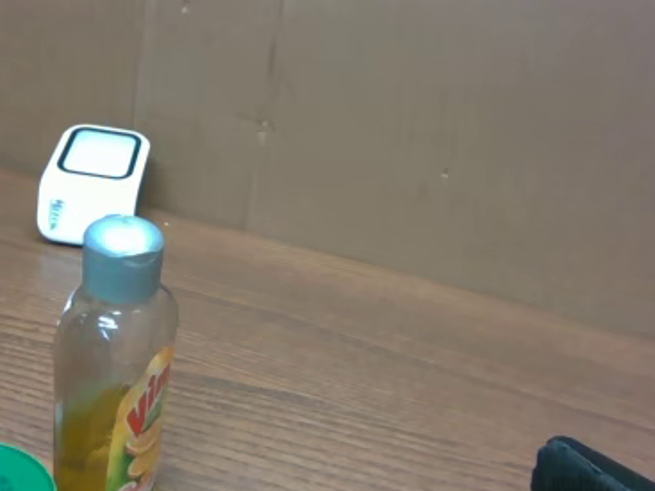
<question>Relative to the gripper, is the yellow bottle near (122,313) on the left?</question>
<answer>yes</answer>
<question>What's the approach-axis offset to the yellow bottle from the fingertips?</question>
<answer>4.8 in</answer>
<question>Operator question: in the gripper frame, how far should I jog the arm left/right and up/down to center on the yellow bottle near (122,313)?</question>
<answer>2.1 in left, then 1.7 in down</answer>
